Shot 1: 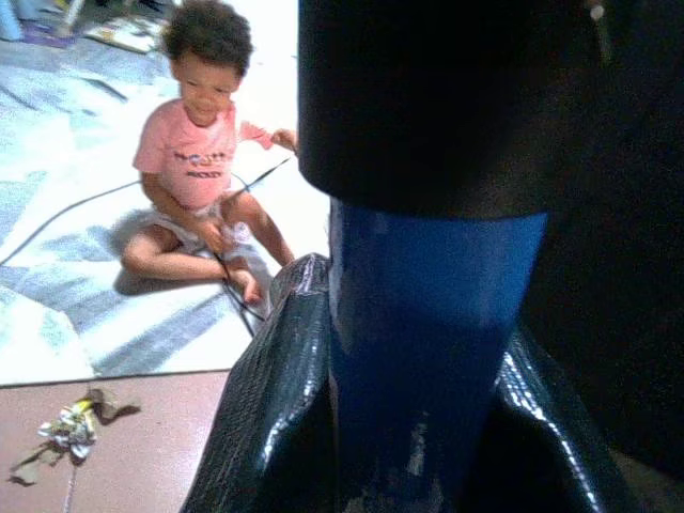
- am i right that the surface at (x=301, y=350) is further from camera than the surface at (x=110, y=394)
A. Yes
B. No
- B
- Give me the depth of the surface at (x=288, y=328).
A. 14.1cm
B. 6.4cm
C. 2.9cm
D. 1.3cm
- B
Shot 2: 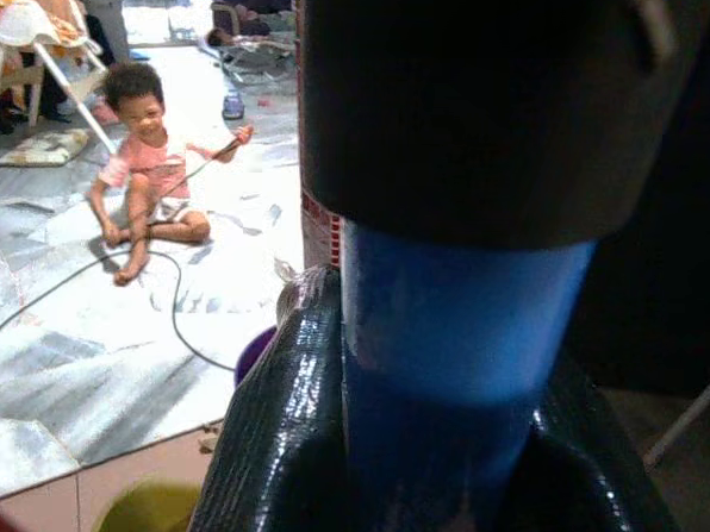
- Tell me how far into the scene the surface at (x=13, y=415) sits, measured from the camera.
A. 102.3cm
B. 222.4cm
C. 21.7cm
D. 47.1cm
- A
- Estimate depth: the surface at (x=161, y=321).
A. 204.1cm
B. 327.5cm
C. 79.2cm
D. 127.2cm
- D
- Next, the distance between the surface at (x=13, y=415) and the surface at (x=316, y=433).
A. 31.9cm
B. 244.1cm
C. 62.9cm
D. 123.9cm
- D
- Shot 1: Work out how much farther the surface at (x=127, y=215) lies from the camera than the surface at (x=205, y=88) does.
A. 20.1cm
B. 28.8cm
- B
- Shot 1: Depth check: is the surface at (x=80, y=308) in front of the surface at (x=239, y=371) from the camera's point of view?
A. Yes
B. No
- B
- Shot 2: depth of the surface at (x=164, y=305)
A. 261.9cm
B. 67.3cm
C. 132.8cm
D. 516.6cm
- C
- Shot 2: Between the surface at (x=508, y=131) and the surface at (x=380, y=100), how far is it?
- 1.4cm
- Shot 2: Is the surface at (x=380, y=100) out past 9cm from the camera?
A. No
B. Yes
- A
